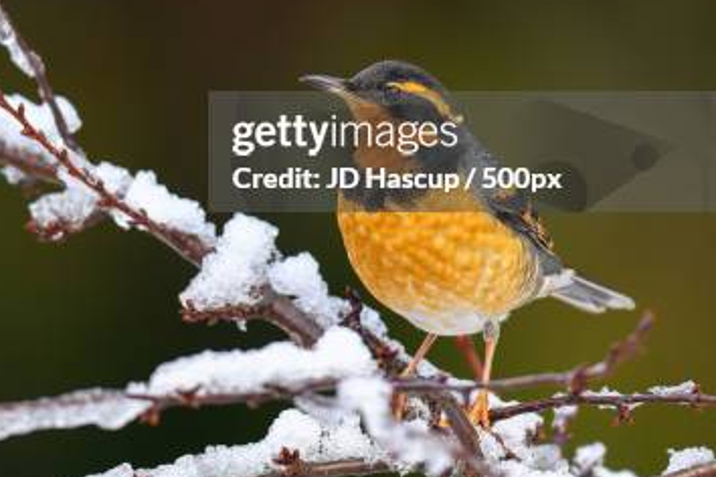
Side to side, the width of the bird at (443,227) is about 70 mm.
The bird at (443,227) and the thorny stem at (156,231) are 138 mm apart.
